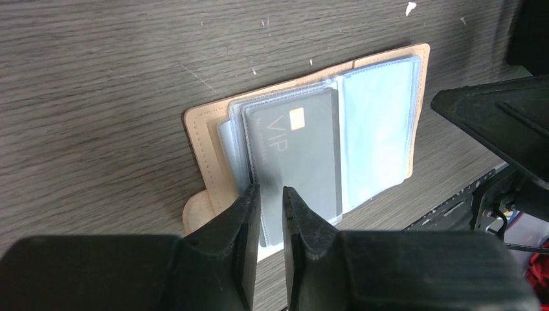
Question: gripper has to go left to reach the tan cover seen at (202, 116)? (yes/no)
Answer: Yes

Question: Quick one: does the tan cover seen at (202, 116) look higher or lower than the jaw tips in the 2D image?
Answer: Higher

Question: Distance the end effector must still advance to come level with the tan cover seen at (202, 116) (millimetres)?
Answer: 14 millimetres

